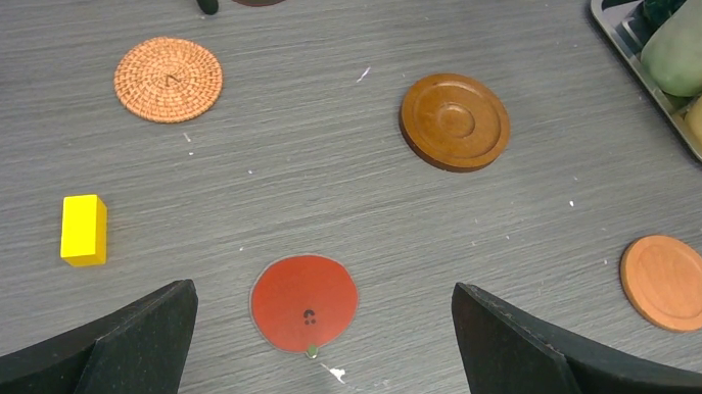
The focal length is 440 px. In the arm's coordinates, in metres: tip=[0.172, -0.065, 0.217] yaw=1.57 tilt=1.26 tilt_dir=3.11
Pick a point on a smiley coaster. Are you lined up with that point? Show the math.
Smiley coaster: pixel (305, 291)
Spot straight below the gripper: (296, 360)
Offset right in the picture ≈ 0.005 m
Offset up in the picture ≈ 0.055 m
Picture right, in the arm's axes = (cos(yaw), sin(yaw)) = (cos(1.57), sin(1.57)) = (0.001, 1.000)
Picture up, in the arm's axes = (-sin(yaw), cos(yaw)) = (-1.000, 0.001)
Move = offset right × picture right + offset up × picture up = 0.005 × (0.001, 1.000) + 0.055 × (-1.000, 0.001) = (-0.055, 0.005) m
Target = tip + move = (0.172, -0.065) + (-0.055, 0.005) = (0.117, -0.060) m
Distance to move = √((-0.055)² + 0.005²) = 0.055 m
Lined up (within 0.02 m)? 0.055 ≥ 0.02, so no
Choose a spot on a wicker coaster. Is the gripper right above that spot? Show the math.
Wicker coaster: pixel (170, 71)
Spot straight below the gripper: (296, 360)
Offset right in the picture ≈ -0.129 m
Offset up in the picture ≈ 0.262 m
Picture right, in the arm's axes = (cos(yaw), sin(yaw)) = (cos(1.57), sin(1.57)) = (0.001, 1.000)
Picture up, in the arm's axes = (-sin(yaw), cos(yaw)) = (-1.000, 0.001)
Move = offset right × picture right + offset up × picture up = -0.129 × (0.001, 1.000) + 0.262 × (-1.000, 0.001) = (-0.262, -0.129) m
Target = tip + move = (0.172, -0.065) + (-0.262, -0.129) = (-0.090, -0.194) m
Distance to move = √((-0.262)² + (-0.129)²) = 0.292 m
Lined up (within 0.02 m)? 0.292 ≥ 0.02, so no
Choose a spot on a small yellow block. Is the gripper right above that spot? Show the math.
Small yellow block: pixel (86, 211)
Spot straight below the gripper: (296, 360)
Offset right in the picture ≈ -0.167 m
Offset up in the picture ≈ 0.106 m
Picture right, in the arm's axes = (cos(yaw), sin(yaw)) = (cos(1.57), sin(1.57)) = (0.001, 1.000)
Picture up, in the arm's axes = (-sin(yaw), cos(yaw)) = (-1.000, 0.001)
Move = offset right × picture right + offset up × picture up = -0.167 × (0.001, 1.000) + 0.106 × (-1.000, 0.001) = (-0.106, -0.167) m
Target = tip + move = (0.172, -0.065) + (-0.106, -0.167) = (0.066, -0.232) m
Distance to move = √((-0.106)² + (-0.167)²) = 0.198 m
Lined up (within 0.02 m)? 0.198 ≥ 0.02, so no
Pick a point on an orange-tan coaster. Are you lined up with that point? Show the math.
Orange-tan coaster: pixel (666, 275)
Spot straight below the gripper: (296, 360)
Offset right in the picture ≈ 0.336 m
Offset up in the picture ≈ 0.079 m
Picture right, in the arm's axes = (cos(yaw), sin(yaw)) = (cos(1.57), sin(1.57)) = (0.001, 1.000)
Picture up, in the arm's axes = (-sin(yaw), cos(yaw)) = (-1.000, 0.001)
Move = offset right × picture right + offset up × picture up = 0.336 × (0.001, 1.000) + 0.079 × (-1.000, 0.001) = (-0.079, 0.336) m
Target = tip + move = (0.172, -0.065) + (-0.079, 0.336) = (0.093, 0.271) m
Distance to move = √((-0.079)² + 0.336²) = 0.345 m
Lined up (within 0.02 m)? 0.345 ≥ 0.02, so no
